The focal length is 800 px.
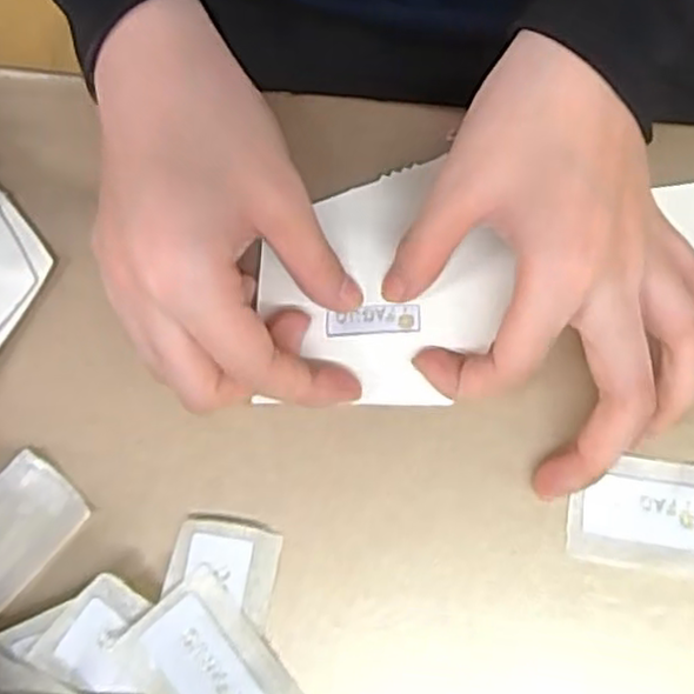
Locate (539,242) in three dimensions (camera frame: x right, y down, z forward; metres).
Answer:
(0.062, -0.034, 0.251)

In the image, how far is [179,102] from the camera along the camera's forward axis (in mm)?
248

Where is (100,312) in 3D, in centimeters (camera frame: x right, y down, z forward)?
(-9.3, -1.6, 31.6)

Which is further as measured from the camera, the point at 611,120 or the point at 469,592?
the point at 469,592

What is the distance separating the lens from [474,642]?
27.8cm

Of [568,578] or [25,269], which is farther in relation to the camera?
[25,269]

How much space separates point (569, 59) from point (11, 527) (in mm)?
246

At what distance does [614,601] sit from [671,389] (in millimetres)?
71

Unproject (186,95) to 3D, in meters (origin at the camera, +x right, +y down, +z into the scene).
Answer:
(-0.051, -0.081, 0.249)

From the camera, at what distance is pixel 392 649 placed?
280 millimetres

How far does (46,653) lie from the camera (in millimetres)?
280

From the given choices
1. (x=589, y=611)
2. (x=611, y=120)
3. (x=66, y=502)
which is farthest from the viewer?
(x=66, y=502)

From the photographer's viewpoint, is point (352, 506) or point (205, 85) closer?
point (205, 85)

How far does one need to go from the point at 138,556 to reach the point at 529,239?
17.1 centimetres

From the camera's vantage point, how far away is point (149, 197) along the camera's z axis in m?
0.25

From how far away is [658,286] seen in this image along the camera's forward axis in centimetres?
26.1

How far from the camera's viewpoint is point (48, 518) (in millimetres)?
301

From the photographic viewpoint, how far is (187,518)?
0.29 meters

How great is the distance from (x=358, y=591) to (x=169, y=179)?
0.15 m

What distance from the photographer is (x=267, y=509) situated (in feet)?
0.96

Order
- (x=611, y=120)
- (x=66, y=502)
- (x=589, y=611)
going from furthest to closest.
(x=66, y=502), (x=589, y=611), (x=611, y=120)

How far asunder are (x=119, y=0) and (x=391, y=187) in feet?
0.39

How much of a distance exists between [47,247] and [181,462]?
0.333 feet
